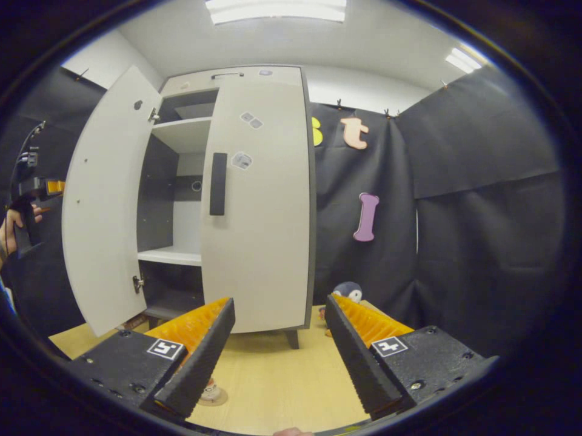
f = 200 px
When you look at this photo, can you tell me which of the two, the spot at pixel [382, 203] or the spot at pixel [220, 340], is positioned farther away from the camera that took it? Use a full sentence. Depth comparison of the spot at pixel [382, 203] and the spot at pixel [220, 340]: the farther is the spot at pixel [382, 203].
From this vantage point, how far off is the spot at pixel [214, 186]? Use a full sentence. In camera coordinates, the spot at pixel [214, 186] has a depth of 391 millimeters.
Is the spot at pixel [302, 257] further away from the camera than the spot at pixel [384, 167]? No.
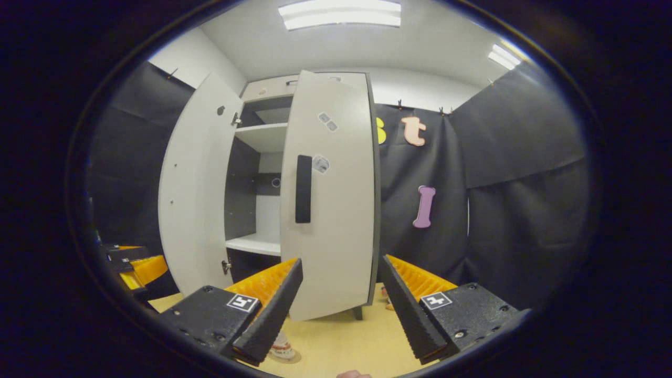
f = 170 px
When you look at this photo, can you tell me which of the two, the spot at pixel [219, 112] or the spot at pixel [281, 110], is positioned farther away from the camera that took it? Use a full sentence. Depth comparison of the spot at pixel [219, 112] and the spot at pixel [281, 110]: the farther is the spot at pixel [281, 110].
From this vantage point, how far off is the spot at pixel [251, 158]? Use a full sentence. In camera coordinates, the spot at pixel [251, 158] has a depth of 666 millimeters.
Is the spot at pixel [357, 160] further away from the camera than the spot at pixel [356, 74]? No.
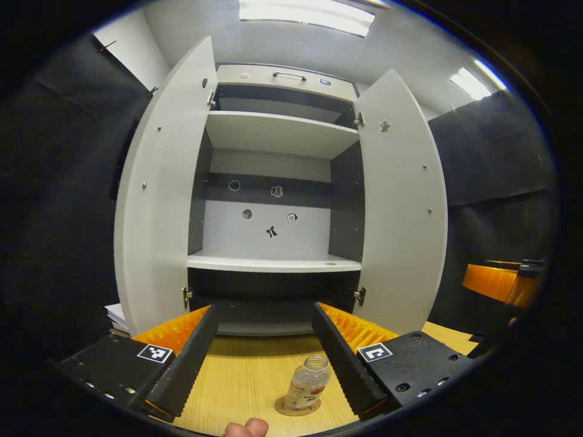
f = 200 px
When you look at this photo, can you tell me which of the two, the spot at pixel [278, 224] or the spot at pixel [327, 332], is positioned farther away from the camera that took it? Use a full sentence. Depth comparison of the spot at pixel [278, 224] and the spot at pixel [327, 332]: the farther is the spot at pixel [278, 224].
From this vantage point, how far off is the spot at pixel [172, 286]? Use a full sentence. In camera coordinates, the spot at pixel [172, 286] has a depth of 282 millimeters.
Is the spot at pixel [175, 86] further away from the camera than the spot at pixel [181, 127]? No.
